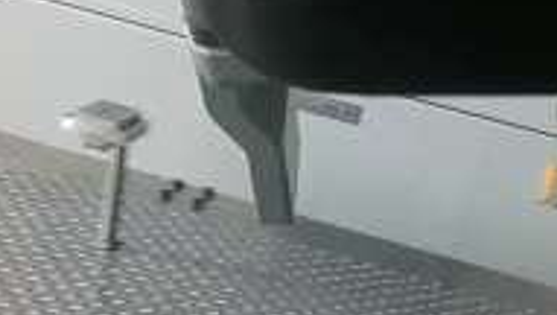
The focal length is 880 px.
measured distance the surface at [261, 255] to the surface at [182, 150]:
0.63 m.
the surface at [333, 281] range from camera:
0.71 m.
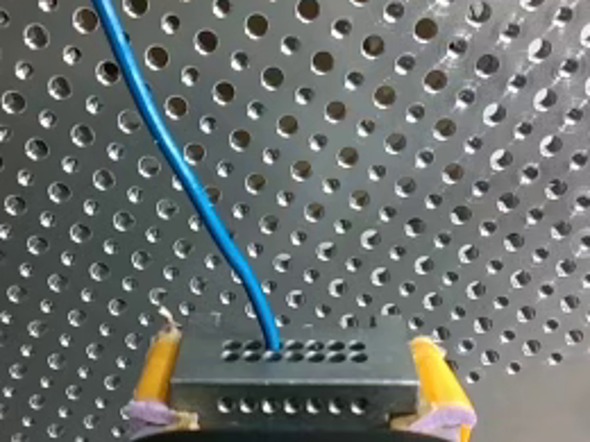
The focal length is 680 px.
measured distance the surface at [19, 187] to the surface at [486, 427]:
0.26 m.
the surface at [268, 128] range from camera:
0.28 m.
